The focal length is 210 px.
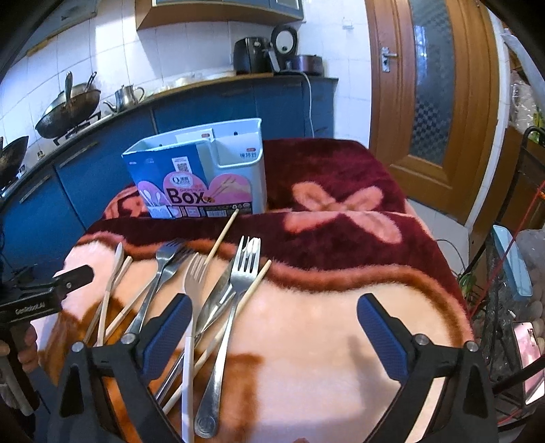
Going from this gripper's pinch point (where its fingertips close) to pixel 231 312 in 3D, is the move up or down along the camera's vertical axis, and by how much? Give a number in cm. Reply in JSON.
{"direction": "down", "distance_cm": 2.5}

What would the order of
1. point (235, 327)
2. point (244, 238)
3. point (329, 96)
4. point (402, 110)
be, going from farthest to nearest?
point (329, 96) > point (402, 110) > point (244, 238) > point (235, 327)

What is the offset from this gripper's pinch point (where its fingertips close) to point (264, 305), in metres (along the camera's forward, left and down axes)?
(0.037, 0.008, 0.020)

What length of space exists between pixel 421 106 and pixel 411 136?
0.225 meters

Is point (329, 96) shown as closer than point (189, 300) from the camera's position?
No

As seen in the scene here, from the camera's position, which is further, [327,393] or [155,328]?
[327,393]

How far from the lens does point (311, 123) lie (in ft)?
3.833

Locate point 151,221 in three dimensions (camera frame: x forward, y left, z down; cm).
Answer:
(27.5, 18.2, -2.3)

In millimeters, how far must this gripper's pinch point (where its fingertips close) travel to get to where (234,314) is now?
51

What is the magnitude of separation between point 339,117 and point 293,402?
162.3cm

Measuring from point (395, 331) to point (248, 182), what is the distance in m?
0.210

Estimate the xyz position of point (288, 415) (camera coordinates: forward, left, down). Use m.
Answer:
(0.097, -0.010, 0.115)

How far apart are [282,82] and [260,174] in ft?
3.079

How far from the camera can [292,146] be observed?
450 millimetres

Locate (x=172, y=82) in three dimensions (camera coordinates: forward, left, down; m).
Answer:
(0.733, 0.497, -0.763)

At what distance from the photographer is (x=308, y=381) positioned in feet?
0.377

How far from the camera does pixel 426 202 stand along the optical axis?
1158 mm

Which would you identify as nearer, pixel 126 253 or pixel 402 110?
pixel 126 253

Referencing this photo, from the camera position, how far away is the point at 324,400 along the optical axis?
10.2 centimetres

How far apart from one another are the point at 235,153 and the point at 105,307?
0.250 meters

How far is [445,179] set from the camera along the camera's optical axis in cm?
98.2

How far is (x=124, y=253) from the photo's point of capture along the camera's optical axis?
228 millimetres

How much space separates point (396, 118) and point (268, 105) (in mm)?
831

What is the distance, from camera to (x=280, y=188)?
31.6 cm

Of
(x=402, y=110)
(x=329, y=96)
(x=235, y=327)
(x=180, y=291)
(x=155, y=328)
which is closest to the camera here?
(x=155, y=328)

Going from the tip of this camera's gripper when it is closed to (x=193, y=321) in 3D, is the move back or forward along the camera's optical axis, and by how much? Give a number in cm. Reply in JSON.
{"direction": "forward", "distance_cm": 2.0}

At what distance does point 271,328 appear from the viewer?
0.492ft
